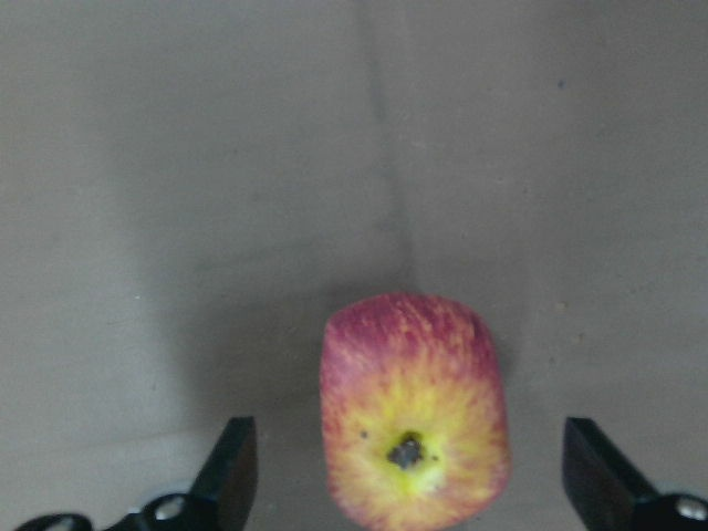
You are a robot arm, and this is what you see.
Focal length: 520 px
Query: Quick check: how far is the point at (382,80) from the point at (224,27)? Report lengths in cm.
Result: around 5.6 cm
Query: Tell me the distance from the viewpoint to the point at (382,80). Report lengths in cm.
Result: around 17.3 cm
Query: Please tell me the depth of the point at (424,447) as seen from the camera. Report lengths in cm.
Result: around 13.2 cm
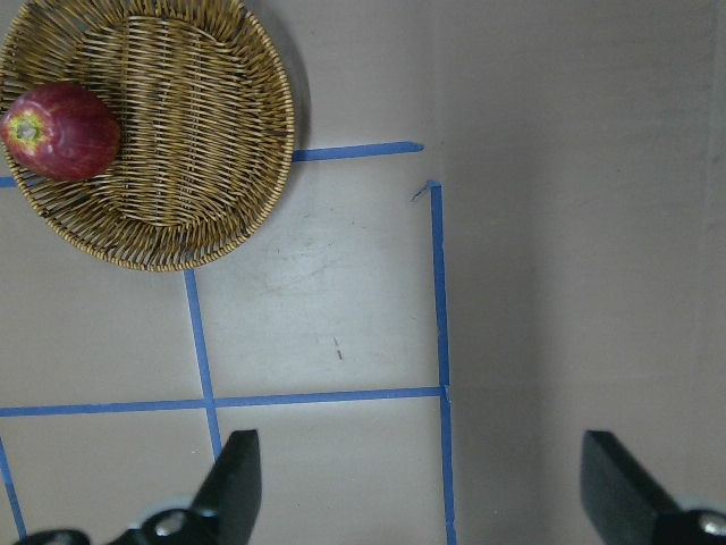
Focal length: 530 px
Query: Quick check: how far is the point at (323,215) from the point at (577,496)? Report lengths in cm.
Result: around 39.1 cm
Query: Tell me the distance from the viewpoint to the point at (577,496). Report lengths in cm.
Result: around 55.0 cm
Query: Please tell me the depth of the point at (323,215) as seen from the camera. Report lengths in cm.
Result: around 48.6 cm
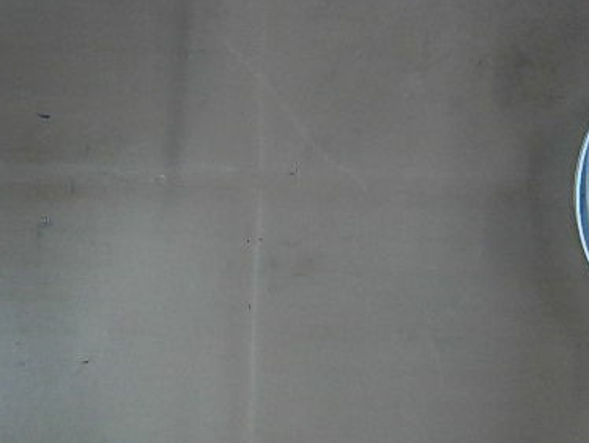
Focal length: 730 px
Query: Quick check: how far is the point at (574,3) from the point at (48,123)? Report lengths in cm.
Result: around 29.1 cm
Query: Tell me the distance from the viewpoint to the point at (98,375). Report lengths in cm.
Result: around 41.1 cm
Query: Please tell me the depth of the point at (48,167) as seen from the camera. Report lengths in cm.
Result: around 39.6 cm
